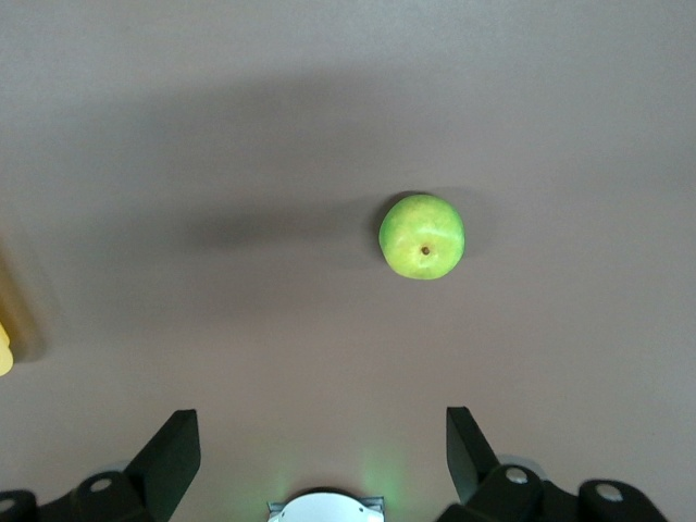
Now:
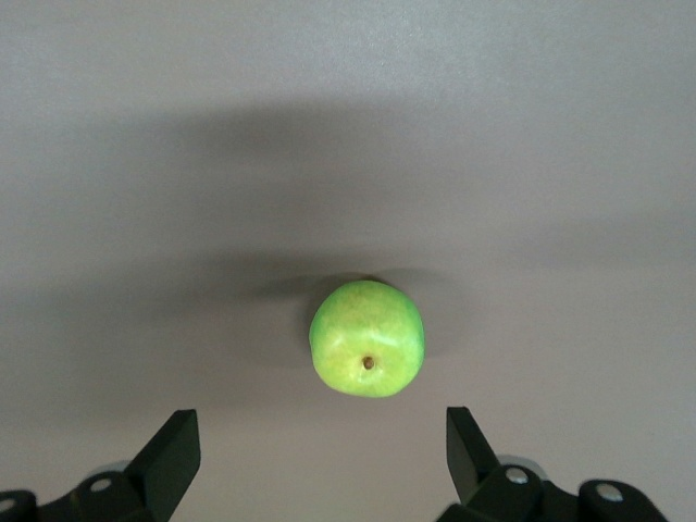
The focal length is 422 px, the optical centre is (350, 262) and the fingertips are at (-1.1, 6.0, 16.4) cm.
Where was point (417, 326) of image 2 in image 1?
[460, 224]
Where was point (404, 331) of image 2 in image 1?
[451, 225]
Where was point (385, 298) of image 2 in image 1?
[437, 203]
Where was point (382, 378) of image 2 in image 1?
[436, 262]
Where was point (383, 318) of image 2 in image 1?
[437, 216]
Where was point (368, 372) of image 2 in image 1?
[425, 257]
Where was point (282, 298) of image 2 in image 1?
[354, 212]
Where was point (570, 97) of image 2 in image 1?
[574, 48]
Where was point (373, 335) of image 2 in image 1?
[430, 229]
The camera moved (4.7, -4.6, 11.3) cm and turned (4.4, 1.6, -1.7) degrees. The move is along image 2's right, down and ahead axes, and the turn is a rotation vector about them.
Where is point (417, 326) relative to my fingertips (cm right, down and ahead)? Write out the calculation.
Same point in image 1: (460, 224)
Lens distortion: small
Corrected for the turn = (460, 224) rotated by (-4.4, -1.6, 1.7) degrees = (448, 260)
Shift in y = 260 - 326 = -66 px
Pixels from centre = 260 - 262 = -2 px
Depth = (focal length · move down - pixels from centre · move ahead) / shift = (422 · (-4.6) - (-2) · 11.3) / (-66) = (-1941.2 - (-22.6)) / (-66) = -1918.6 / (-66) = 29.1 cm
Right of the camera = (x - centre x) · depth / focal length = (417 - 350) · 29.1 / 422 = 4.6 cm
Down from the camera = (y - centre y) · depth / focal length = (326 - 262) · 29.1 / 422 = 4.4 cm
Offset = (right, down, depth) - fingertips = (4.6, 4.4, 29.1) - (-1.1, 6.0, 16.4) = (5.7, -1.6, 12.7) cm
Between the fingers? no
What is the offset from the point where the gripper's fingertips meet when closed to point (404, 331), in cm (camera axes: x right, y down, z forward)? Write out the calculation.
Same point in image 1: (451, 225)
Lens distortion: small
Corrected for the turn = (451, 225) rotated by (-4.4, -1.6, 1.7) degrees = (439, 260)
Shift in y = 260 - 331 = -71 px
Pixels from centre = 260 - 262 = -2 px
Depth = (focal length · move down - pixels from centre · move ahead) / shift = (422 · (-4.6) - (-2) · 11.3) / (-71) = (-1941.2 - (-22.6)) / (-71) = -1918.6 / (-71) = 27.0 cm
Right of the camera = (x - centre x) · depth / focal length = (404 - 350) · 27.0 / 422 = 3.5 cm
Down from the camera = (y - centre y) · depth / focal length = (331 - 262) · 27.0 / 422 = 4.4 cm
Offset = (right, down, depth) - fingertips = (3.5, 4.4, 27.0) - (-1.1, 6.0, 16.4) = (4.6, -1.6, 10.6) cm
Between the fingers? no
